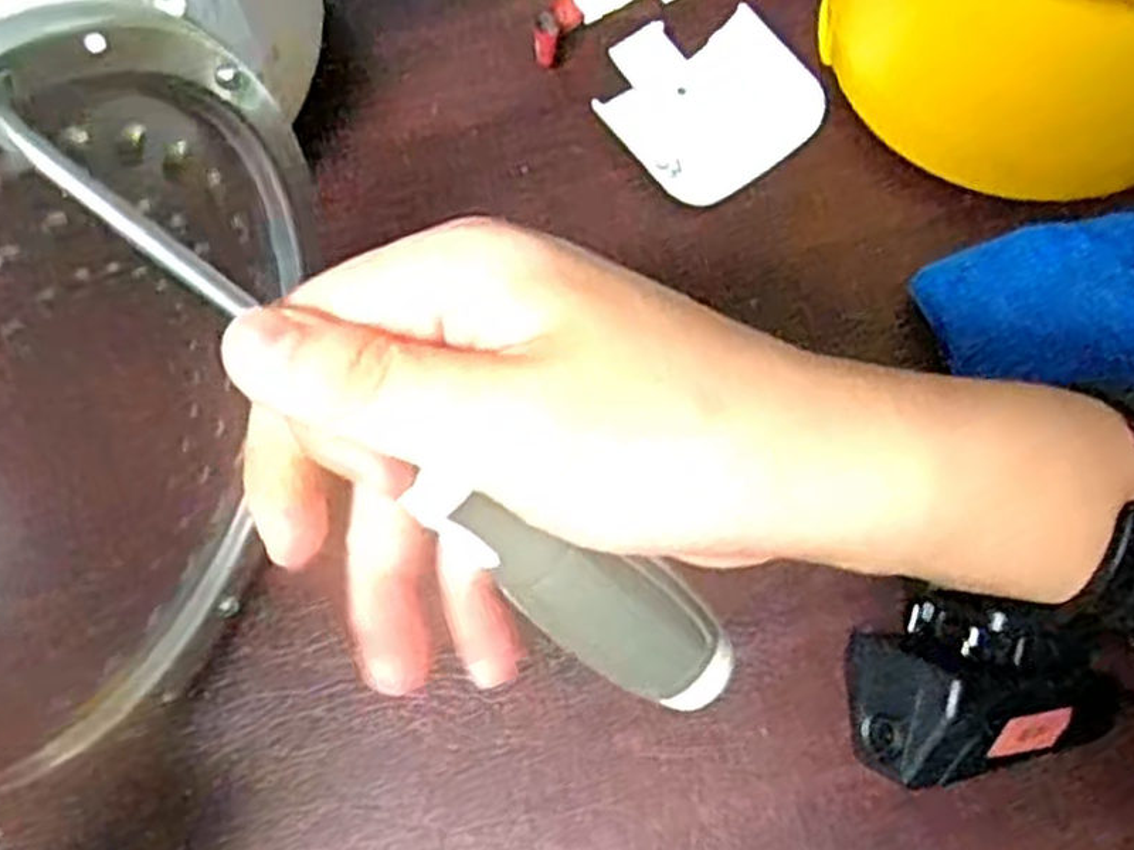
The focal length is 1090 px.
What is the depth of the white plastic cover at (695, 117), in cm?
42.5
